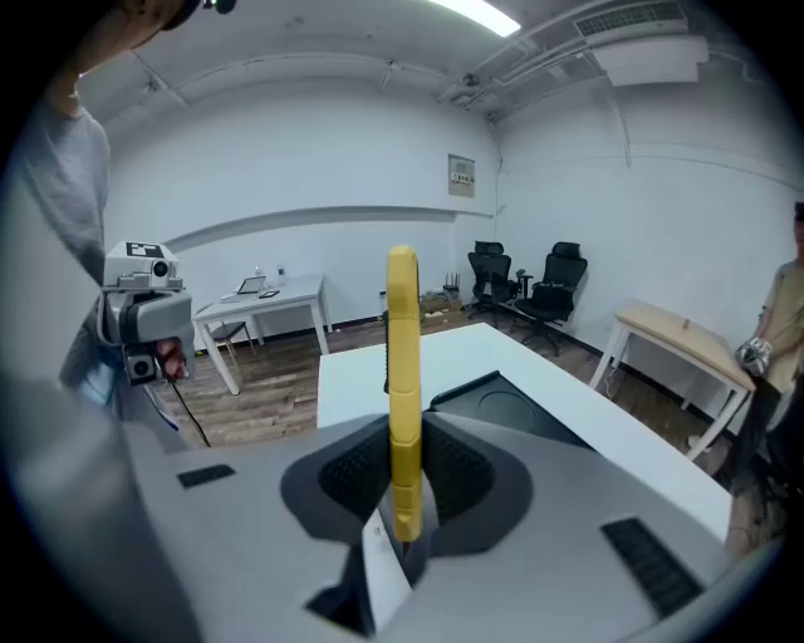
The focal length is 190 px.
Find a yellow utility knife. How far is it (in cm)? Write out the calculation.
Position in the image: (403, 269)
Edge pixels: (389, 394), (420, 394)
Size in pixels = 420 − 389 = 31 px
True size ≈ 1.4 cm
Depth = focal length × true size / size in pixels = 190 × 1.4 / 31 = 8.6 cm
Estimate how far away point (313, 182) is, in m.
1.547
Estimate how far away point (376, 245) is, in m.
2.113
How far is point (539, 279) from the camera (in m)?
2.052
